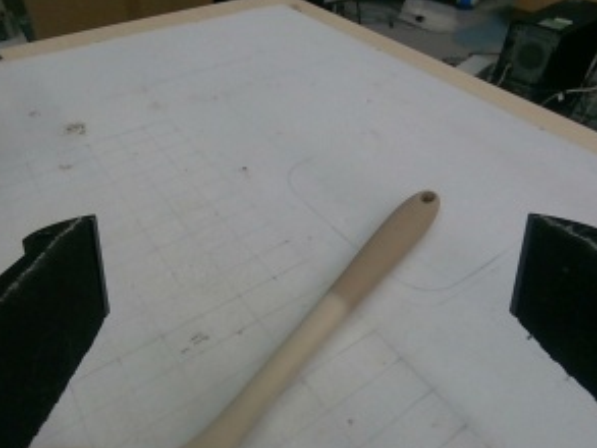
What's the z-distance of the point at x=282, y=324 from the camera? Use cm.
Close to 23.6 cm.
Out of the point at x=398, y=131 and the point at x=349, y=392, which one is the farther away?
The point at x=398, y=131 is deeper.
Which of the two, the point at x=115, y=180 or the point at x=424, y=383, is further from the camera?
The point at x=115, y=180, by depth.
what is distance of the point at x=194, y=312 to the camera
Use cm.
Estimated at 23.7 cm.
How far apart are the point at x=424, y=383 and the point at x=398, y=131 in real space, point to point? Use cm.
Best guess: 22.8 cm.
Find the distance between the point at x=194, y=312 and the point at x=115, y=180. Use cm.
13.6 cm
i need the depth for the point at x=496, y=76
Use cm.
Somewhere near 159.5 cm.
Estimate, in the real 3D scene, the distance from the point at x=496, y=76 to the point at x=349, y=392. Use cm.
I'd say 164.6 cm.
